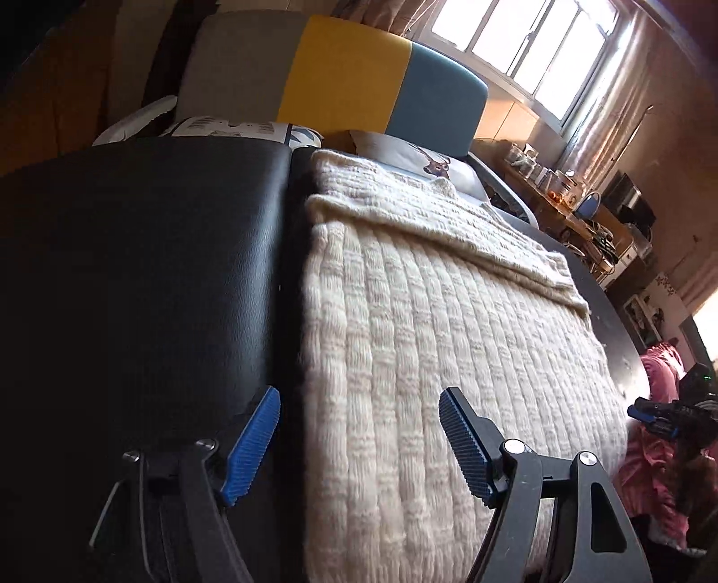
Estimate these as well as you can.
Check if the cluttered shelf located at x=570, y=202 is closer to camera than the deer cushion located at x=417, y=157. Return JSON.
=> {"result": false}
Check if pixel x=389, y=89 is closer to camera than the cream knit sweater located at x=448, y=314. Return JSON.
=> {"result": false}
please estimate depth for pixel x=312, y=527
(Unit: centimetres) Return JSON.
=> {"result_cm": 10.8}
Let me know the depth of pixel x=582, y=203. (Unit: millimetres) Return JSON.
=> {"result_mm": 1298}
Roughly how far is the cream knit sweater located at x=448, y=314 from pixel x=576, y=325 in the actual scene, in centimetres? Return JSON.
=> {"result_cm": 26.5}
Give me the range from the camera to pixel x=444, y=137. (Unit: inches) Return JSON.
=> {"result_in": 34.4}
